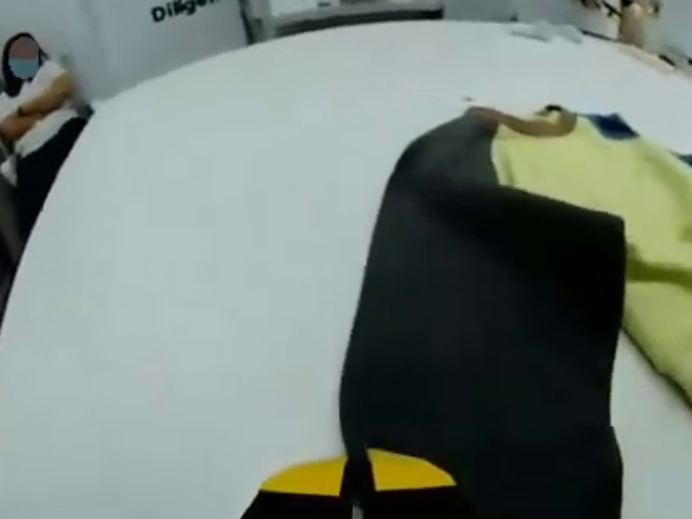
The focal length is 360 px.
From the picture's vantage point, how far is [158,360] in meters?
0.16

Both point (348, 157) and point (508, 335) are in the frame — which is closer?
point (508, 335)

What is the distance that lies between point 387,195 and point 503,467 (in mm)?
162

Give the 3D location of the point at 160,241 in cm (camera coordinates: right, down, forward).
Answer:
(-12.8, -1.5, 22.4)

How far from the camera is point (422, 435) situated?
112mm

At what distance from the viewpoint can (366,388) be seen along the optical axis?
0.428 ft

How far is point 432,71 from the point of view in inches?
17.12

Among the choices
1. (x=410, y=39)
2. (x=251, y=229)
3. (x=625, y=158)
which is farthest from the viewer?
(x=410, y=39)

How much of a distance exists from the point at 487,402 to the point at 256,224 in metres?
0.17

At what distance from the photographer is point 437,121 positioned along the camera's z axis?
0.31 metres

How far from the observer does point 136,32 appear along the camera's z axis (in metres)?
1.62

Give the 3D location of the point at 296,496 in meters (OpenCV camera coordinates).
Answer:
(-0.013, 0.060, 0.075)

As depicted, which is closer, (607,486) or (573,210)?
(607,486)

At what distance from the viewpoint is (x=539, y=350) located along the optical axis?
0.13 m

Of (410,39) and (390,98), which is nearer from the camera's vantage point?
(390,98)

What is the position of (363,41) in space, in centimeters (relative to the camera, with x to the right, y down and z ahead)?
(3.4, -43.6, 61.4)

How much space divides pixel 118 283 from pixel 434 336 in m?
0.20

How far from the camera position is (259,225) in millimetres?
222

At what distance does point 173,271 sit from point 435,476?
0.606 ft

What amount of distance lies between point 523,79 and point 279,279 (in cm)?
46.3

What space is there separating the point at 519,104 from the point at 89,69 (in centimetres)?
218.4

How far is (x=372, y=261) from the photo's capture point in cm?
17.9

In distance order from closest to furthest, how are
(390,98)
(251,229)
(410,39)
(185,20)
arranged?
(251,229) < (390,98) < (410,39) < (185,20)
